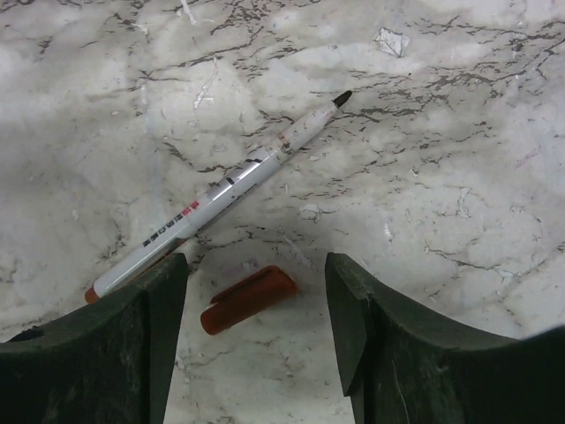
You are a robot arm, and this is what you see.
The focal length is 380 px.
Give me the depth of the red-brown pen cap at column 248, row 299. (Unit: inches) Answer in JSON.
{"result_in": 6.2}
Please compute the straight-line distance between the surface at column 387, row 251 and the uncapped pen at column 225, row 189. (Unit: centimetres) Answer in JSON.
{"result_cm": 6.9}
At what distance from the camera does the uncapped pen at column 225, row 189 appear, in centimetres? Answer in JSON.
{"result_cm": 14.3}
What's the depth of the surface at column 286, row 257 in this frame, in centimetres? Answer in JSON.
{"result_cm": 15.7}
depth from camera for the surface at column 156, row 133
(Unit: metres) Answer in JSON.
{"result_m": 0.150}
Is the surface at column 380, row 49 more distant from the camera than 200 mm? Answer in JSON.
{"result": false}
